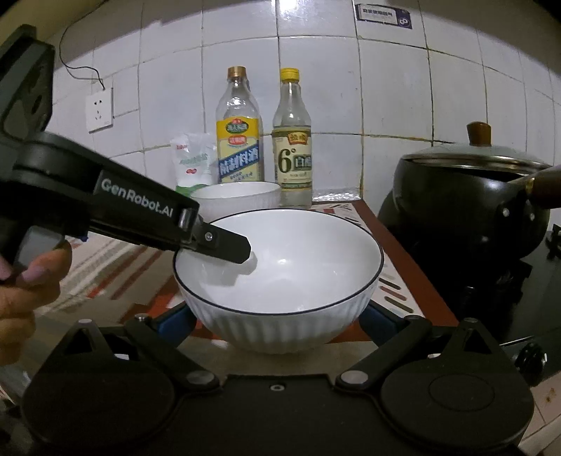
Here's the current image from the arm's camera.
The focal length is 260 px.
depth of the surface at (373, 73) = 39.3 cm
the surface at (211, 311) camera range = 9.4 cm
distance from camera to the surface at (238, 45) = 39.4 cm
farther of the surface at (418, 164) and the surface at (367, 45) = The surface at (367, 45)
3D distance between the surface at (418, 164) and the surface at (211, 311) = 30.2 cm
